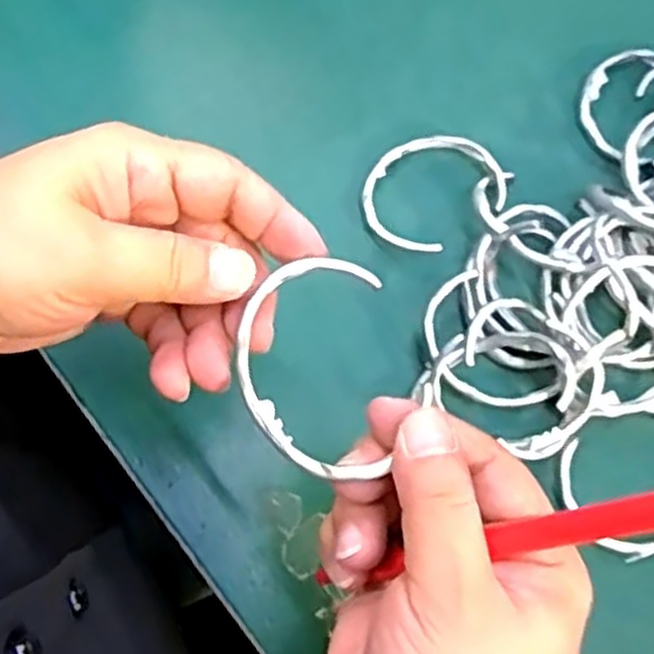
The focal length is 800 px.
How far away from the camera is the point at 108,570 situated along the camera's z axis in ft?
0.953

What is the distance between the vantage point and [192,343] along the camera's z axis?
252mm

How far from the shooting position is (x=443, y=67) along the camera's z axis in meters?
0.410

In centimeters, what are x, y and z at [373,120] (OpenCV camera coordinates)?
(2.2, -10.3, 39.2)

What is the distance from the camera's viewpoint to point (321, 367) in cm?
35.6

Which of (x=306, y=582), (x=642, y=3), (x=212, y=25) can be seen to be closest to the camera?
(x=306, y=582)

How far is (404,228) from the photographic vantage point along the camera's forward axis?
37.9cm

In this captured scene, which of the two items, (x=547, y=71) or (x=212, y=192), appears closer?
(x=212, y=192)

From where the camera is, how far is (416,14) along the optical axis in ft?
1.377

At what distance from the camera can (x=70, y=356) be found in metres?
0.325

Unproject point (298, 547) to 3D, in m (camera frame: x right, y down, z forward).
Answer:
(-0.013, 0.088, 0.329)

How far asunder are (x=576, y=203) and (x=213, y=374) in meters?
0.224

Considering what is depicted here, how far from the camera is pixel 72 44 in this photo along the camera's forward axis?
1.219ft

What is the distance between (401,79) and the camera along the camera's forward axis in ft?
1.324

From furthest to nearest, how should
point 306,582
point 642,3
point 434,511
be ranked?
point 642,3 → point 306,582 → point 434,511

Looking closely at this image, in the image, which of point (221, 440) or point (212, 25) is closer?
point (221, 440)

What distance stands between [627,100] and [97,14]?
26.7 centimetres

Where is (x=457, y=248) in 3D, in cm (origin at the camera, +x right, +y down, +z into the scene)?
(5.9, -3.7, 37.9)

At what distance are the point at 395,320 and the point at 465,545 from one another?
0.155 meters

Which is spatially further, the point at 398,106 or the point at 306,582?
the point at 398,106

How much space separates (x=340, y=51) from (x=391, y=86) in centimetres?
3.2

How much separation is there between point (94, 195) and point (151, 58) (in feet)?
0.589

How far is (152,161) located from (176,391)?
72 millimetres
